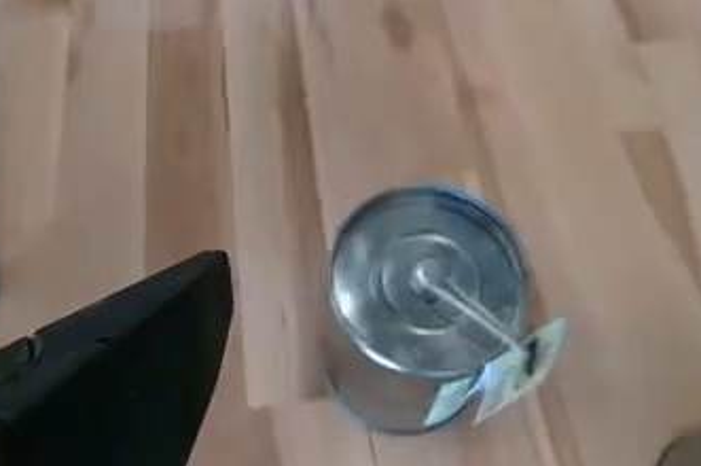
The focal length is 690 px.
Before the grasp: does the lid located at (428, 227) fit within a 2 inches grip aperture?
No
